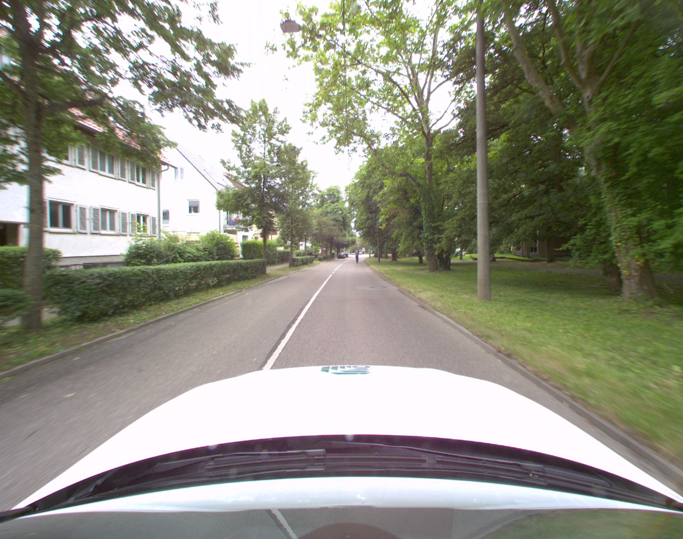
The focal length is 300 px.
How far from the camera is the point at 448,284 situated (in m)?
12.9

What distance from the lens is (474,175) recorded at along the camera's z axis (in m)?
9.84

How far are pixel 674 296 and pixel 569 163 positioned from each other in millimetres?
4965

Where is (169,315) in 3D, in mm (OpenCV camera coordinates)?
(-4288, 1106, 7589)

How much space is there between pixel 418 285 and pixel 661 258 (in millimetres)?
6892

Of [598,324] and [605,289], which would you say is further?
[605,289]

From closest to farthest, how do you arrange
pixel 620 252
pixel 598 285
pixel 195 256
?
pixel 620 252 → pixel 598 285 → pixel 195 256

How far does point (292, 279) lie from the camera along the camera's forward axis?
17.8m

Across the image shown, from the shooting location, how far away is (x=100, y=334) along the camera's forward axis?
18.7 ft

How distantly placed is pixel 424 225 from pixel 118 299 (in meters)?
15.8

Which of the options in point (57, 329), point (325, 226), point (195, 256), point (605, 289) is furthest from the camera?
point (325, 226)

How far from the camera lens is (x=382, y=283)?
15.1m

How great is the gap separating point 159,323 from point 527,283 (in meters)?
13.3

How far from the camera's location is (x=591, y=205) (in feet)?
27.7

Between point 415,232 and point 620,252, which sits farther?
point 415,232

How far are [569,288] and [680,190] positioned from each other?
5.41 m

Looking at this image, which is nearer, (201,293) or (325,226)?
(201,293)

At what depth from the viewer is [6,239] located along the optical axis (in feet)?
34.3

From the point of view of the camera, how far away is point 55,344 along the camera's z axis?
16.1ft

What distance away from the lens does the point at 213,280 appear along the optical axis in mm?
11904

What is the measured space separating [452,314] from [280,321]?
3.81 m

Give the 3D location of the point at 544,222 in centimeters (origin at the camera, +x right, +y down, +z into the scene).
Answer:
(716, -166, 1054)

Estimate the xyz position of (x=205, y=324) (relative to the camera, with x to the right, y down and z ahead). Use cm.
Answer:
(-302, 119, 679)
